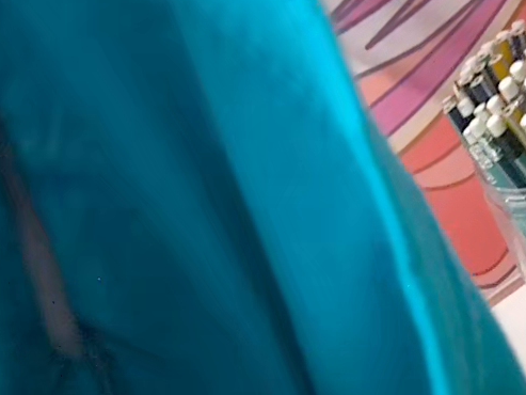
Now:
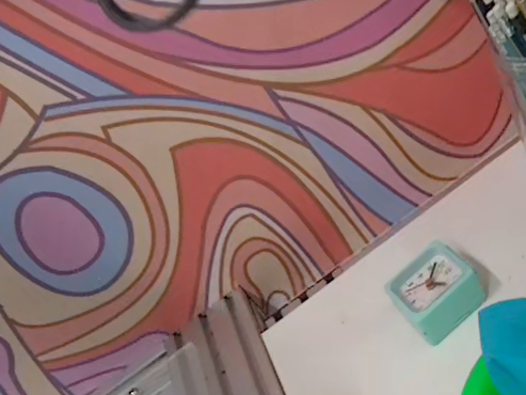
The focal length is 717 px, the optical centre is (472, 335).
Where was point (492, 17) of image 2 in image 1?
[471, 136]
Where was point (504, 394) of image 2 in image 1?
out of view
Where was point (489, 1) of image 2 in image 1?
[467, 113]
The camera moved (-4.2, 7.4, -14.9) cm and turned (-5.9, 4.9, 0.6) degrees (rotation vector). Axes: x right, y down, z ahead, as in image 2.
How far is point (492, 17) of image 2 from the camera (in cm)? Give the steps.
Match in image 1: (471, 136)
Lens distortion: small, but non-square pixels can throw off triangulation
Estimated depth: about 46.5 cm
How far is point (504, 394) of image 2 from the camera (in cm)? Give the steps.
Match in image 1: out of view, so can't triangulate
Estimated depth: about 38.5 cm
